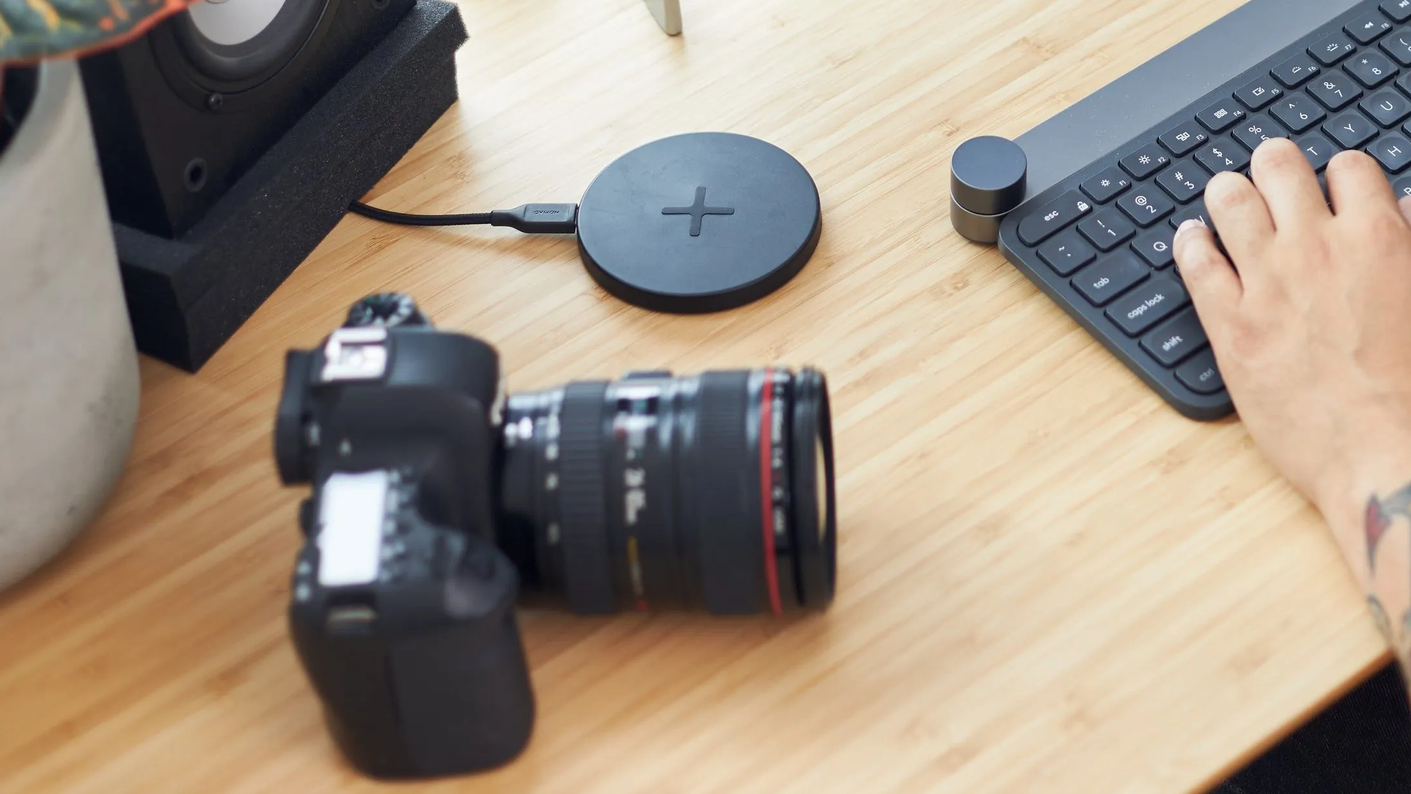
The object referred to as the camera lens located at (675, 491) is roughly 0.11 m long.
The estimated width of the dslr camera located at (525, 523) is 0.13 m.
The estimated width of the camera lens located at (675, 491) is 0.07 m.
